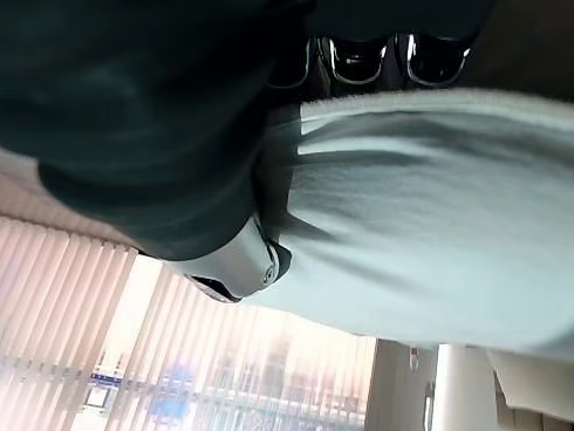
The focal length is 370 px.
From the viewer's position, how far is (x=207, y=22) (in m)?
0.090

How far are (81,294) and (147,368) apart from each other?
0.562 m

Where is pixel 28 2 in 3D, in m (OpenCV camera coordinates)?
(-0.045, -0.037, 0.070)

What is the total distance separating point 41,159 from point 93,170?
14 mm

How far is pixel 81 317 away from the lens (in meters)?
2.037

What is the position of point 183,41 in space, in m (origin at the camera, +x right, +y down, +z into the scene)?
(-0.023, -0.039, 0.088)

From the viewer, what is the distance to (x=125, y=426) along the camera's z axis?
182.2cm

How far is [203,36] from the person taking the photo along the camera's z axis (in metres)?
0.091

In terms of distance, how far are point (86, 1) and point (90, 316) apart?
7.605 ft

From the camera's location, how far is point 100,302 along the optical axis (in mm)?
2098

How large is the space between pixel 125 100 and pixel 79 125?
1.2cm

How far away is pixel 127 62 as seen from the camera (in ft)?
0.272

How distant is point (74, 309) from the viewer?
205.0cm

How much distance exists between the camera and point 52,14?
72 mm

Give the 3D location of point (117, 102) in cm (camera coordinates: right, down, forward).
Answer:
(-3.8, -2.5, 8.8)

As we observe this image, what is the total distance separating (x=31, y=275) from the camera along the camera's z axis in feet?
6.833

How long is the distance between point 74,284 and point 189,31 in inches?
94.02
